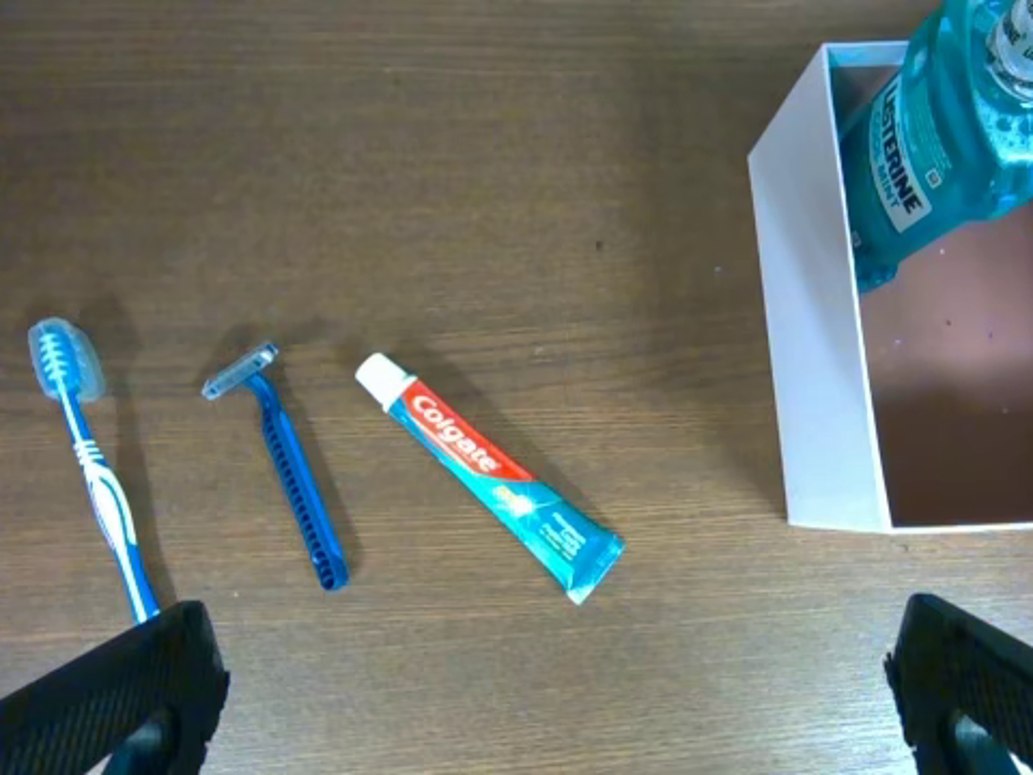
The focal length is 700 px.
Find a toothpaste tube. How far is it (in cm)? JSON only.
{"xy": [569, 541], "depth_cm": 31.5}
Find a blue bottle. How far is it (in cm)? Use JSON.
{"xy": [952, 141], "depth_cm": 23.5}
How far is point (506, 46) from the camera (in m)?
0.366
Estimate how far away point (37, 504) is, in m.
0.316
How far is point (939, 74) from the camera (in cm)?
23.6
